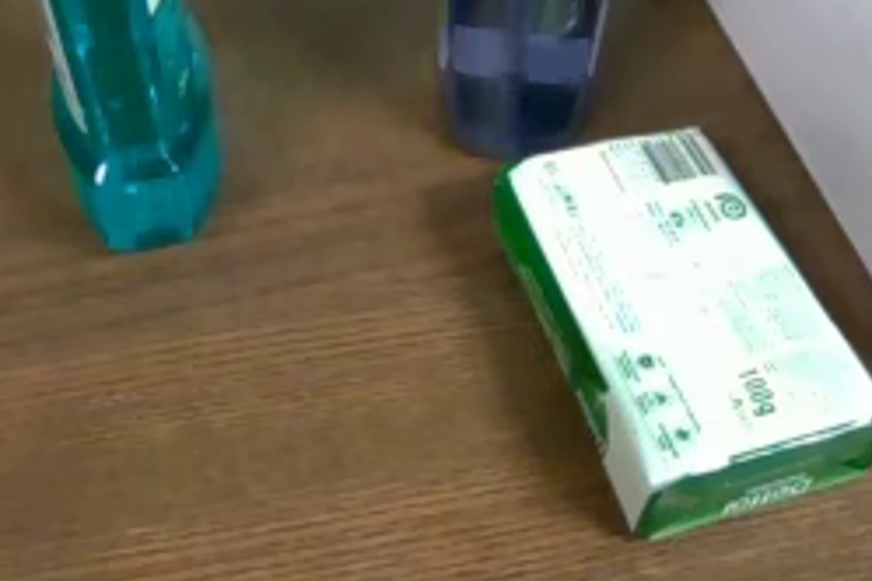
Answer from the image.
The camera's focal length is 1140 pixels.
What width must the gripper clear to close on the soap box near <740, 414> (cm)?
5.6 centimetres

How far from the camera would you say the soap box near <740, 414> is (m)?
0.226 metres

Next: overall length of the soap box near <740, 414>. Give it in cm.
9.0 centimetres

